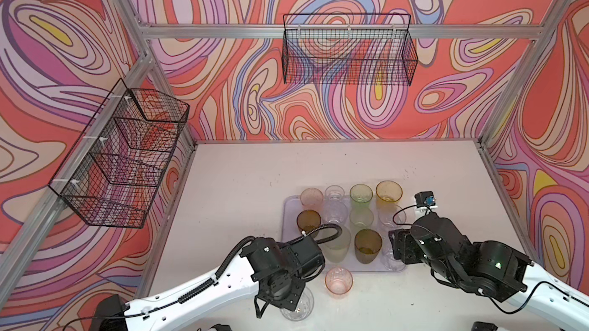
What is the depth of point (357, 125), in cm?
122.5
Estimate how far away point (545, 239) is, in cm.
94.6
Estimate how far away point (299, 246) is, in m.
0.594
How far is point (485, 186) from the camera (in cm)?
110.8
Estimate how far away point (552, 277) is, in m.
0.463
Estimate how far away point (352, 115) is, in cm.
118.8
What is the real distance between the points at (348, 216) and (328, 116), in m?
0.441
